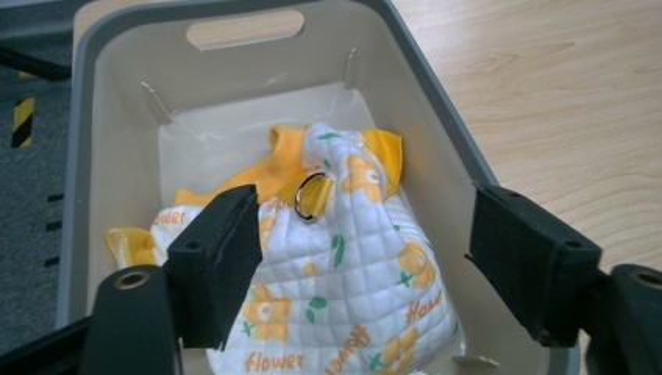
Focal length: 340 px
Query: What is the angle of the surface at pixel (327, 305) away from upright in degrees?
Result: 34
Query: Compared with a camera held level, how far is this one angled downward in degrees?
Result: 62
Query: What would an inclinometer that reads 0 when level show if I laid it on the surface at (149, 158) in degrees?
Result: 84
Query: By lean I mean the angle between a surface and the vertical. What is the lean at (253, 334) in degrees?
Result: 75
